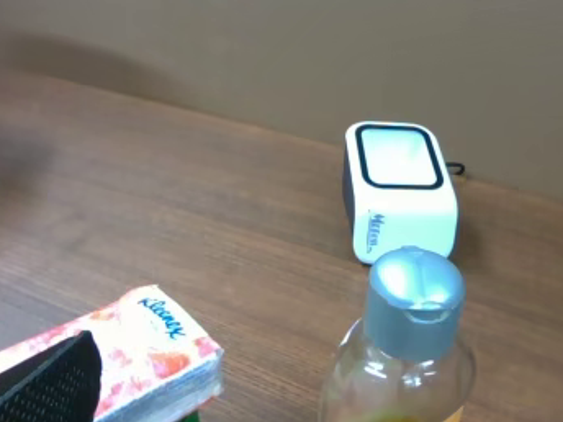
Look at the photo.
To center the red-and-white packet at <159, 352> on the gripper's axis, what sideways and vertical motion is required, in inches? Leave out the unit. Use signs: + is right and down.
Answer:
[-3, +3]
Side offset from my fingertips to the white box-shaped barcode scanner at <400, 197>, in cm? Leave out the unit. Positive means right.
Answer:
+3
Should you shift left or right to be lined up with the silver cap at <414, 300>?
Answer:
right
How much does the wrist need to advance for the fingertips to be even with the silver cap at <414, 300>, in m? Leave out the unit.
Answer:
0.06
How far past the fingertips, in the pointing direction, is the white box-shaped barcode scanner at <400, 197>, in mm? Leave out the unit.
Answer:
324
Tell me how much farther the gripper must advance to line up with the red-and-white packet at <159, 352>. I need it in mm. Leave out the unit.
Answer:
79
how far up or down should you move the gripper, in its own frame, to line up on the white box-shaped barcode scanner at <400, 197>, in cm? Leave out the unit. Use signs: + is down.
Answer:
+13
